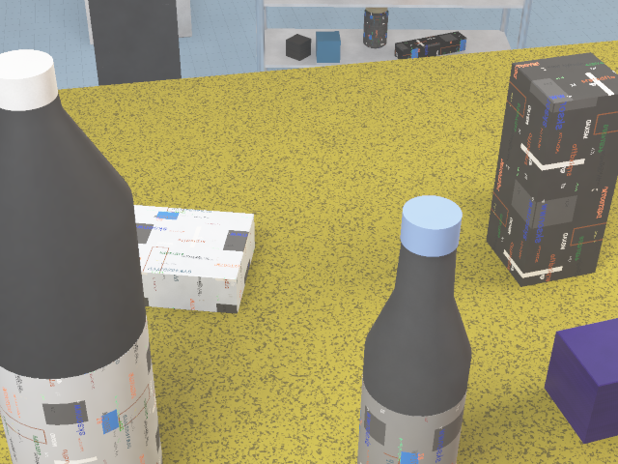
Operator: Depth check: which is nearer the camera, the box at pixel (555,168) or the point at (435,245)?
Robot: the point at (435,245)
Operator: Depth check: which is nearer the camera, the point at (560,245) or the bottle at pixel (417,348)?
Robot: the bottle at pixel (417,348)
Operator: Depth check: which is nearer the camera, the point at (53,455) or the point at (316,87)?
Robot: the point at (53,455)
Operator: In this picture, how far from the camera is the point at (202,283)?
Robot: approx. 76.9 centimeters
